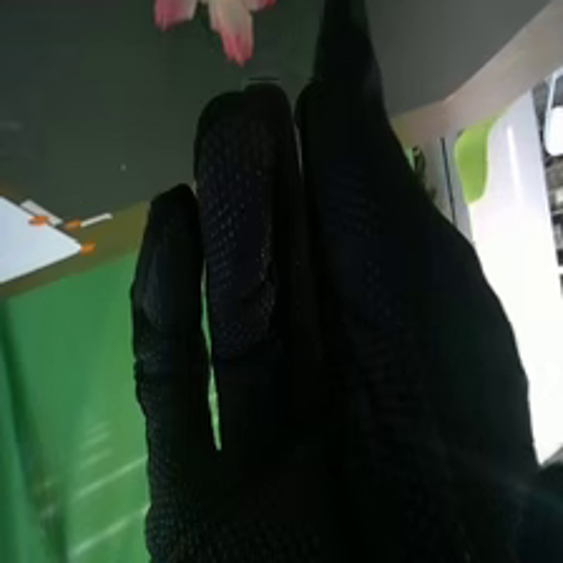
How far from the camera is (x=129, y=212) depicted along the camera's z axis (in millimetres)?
278

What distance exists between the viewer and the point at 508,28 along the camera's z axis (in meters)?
0.268
